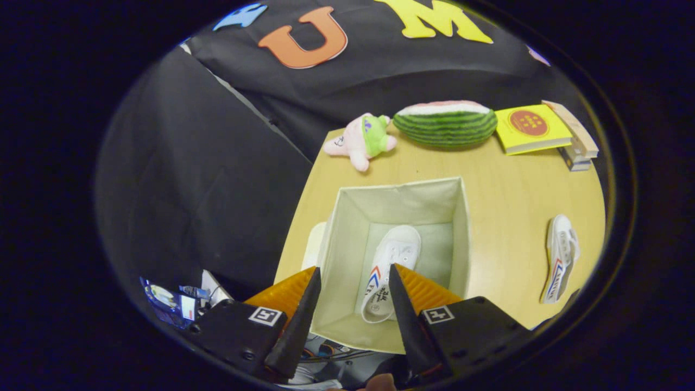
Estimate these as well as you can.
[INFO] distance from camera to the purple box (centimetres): no purple box in view
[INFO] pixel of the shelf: no shelf visible
